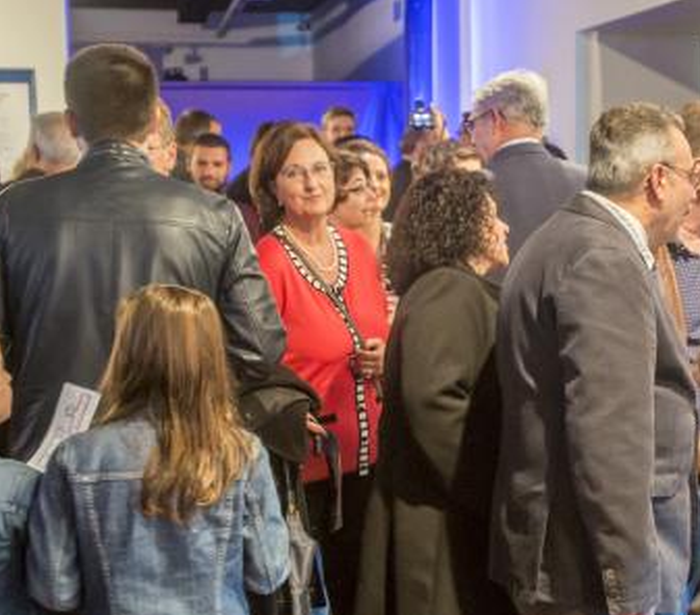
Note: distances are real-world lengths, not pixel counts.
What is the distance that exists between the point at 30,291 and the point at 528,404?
3.10ft

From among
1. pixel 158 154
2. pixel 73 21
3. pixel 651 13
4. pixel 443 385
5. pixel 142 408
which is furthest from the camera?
pixel 73 21

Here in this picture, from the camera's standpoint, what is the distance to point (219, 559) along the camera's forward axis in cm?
229

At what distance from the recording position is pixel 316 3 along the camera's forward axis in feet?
53.7

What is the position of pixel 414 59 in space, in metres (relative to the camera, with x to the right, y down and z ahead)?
(0.48, -1.83, 11.26)

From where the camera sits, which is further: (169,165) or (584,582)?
(169,165)

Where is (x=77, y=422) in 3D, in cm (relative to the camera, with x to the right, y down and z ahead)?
(-49, 21, 269)

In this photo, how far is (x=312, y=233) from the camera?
362 cm

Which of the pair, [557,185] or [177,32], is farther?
[177,32]

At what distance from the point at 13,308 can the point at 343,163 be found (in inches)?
63.4

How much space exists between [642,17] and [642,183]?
4424mm

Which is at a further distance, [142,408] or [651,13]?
[651,13]

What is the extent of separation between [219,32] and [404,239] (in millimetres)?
15578

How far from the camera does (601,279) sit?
2319 mm

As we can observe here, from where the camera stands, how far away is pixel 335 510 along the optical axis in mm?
3342

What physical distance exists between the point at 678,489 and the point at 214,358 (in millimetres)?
788

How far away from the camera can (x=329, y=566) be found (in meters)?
3.55

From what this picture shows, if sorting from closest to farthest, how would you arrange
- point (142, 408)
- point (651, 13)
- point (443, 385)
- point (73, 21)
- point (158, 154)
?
point (142, 408), point (443, 385), point (158, 154), point (651, 13), point (73, 21)

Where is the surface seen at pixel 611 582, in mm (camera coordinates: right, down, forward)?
(407, 427, 2307)

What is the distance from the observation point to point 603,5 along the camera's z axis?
22.9 feet

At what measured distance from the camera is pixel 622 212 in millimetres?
2449

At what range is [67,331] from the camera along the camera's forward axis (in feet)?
8.98

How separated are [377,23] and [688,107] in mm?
10103
